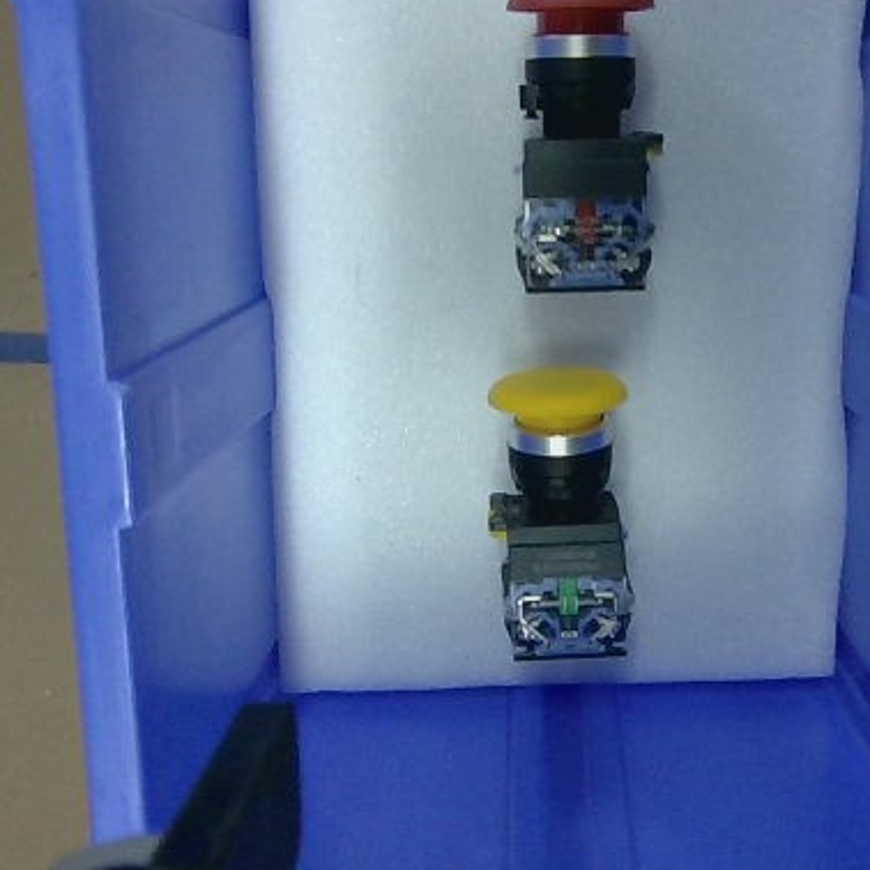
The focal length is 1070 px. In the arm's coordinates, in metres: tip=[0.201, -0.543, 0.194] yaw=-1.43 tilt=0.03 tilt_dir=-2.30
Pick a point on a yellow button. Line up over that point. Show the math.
Yellow button: pixel (551, 399)
Spot straight below the gripper: (590, 487)
Offset right in the picture: about -0.010 m
Offset up in the picture: about 0.026 m
Picture right, in the arm's axes = (cos(yaw), sin(yaw)) = (cos(-1.43), sin(-1.43)) = (0.140, -0.990)
Picture up, in the arm's axes = (-sin(yaw), cos(yaw)) = (0.990, 0.140)
Move = offset right * picture right + offset up * picture up = -0.010 * (0.140, -0.990) + 0.026 * (0.990, 0.140) = (0.024, 0.014) m
Target = tip + move = (0.201, -0.543) + (0.024, 0.014) = (0.225, -0.529) m
Distance to move = sqrt(0.024^2 + 0.014^2) = 0.028 m
Already lined up (within 0.02 m)? 0.028 >= 0.02, so no
